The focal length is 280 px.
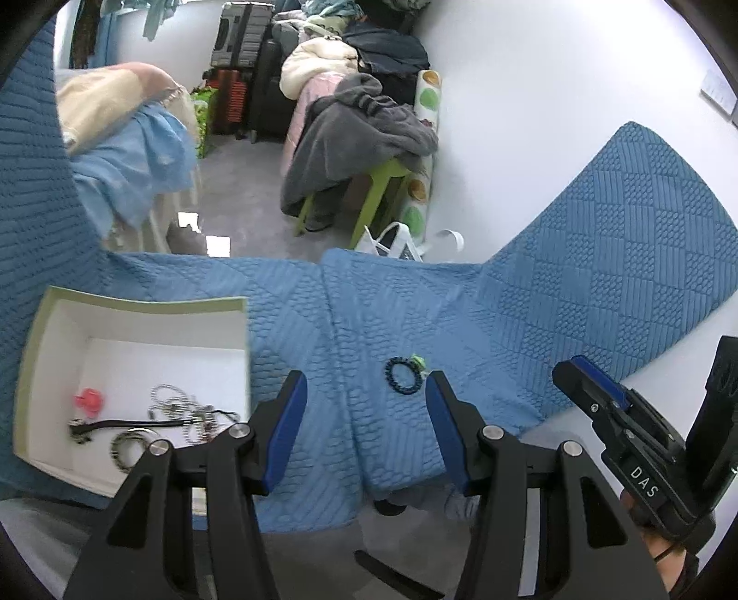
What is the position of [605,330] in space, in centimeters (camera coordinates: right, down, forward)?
(39.2, 4.3, 34.0)

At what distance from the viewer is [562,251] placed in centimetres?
42.1

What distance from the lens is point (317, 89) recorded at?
2.677ft

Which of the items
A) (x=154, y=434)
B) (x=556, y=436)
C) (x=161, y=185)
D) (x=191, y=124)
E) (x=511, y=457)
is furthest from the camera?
(x=191, y=124)

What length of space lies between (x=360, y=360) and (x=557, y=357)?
1.168ft

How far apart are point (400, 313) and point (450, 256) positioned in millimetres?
301

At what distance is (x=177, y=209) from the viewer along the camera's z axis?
732mm

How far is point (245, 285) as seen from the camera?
0.36m

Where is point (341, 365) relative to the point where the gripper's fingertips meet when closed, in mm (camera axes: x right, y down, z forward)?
(-30, 38, 204)

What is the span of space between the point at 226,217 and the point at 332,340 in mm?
892

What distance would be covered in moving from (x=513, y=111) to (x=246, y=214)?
3.279ft

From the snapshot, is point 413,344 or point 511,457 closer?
point 511,457

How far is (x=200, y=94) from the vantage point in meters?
0.85

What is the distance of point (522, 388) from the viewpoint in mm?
446

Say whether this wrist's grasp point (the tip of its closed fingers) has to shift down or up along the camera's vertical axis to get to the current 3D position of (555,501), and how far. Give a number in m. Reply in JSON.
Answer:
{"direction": "down", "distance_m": 0.020}

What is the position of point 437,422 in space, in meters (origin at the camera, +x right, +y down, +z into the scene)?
(0.027, 0.045, 0.099)

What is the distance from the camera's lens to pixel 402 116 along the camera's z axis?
27.43 inches

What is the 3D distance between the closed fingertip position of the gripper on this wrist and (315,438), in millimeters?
196

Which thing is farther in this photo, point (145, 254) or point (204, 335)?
point (145, 254)

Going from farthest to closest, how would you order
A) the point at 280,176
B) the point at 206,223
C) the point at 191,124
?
the point at 280,176
the point at 206,223
the point at 191,124

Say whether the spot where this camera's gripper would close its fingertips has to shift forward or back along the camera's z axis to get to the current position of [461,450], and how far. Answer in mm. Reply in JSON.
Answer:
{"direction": "back", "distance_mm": 58}

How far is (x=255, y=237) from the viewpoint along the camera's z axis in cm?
96.3

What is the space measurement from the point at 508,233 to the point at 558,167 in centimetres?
22.1

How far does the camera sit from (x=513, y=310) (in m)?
0.50

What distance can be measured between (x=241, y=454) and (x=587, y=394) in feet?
0.56

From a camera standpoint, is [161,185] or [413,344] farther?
[161,185]

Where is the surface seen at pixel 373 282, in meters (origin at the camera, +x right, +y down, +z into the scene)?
(0.012, -0.034, 0.443)
